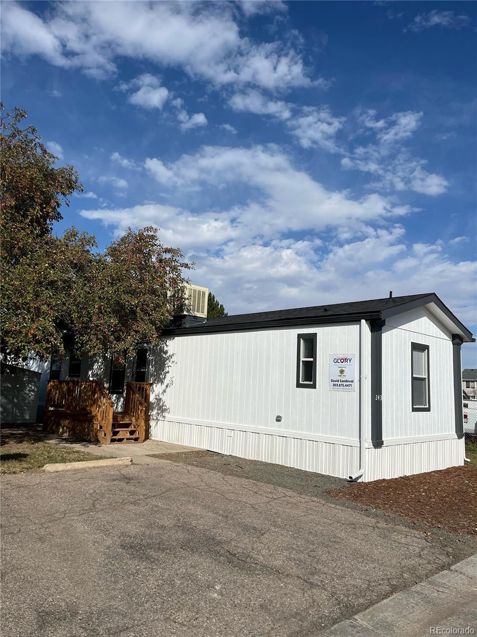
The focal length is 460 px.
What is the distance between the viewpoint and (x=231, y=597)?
3988 millimetres

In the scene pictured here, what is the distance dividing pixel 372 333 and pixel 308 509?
3.98 meters

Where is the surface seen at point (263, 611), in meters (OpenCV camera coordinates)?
(0.21, 2.41, 3.79)

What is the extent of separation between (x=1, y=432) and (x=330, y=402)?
33.3ft

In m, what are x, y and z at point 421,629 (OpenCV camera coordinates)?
(1.45, 2.47, 3.66)

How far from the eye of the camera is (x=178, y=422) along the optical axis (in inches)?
516

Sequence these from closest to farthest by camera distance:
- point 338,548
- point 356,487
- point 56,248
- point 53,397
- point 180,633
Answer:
point 180,633
point 338,548
point 356,487
point 56,248
point 53,397

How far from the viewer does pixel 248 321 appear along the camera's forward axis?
12.0 metres

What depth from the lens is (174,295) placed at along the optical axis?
1509cm

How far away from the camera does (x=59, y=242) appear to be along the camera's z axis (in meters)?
10.9

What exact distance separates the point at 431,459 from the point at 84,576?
9.35m

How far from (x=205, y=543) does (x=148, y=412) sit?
29.9ft

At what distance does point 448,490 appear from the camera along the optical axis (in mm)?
9070

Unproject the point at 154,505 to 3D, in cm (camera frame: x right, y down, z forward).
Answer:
(-121, 269, 664)

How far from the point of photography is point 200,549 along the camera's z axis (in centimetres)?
506

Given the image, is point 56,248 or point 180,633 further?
point 56,248

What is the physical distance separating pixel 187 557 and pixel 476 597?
2802 mm

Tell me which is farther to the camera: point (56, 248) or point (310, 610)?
point (56, 248)

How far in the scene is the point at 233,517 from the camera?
6309 millimetres

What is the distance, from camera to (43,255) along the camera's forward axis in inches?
393

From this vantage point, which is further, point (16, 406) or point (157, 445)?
point (16, 406)

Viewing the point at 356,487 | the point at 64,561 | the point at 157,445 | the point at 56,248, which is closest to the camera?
the point at 64,561

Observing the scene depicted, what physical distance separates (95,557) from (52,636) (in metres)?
1.44
